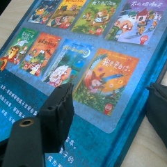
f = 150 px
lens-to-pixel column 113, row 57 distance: 121 millimeters
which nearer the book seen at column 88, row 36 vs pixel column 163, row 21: Pixel column 163, row 21
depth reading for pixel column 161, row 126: 74 millimeters
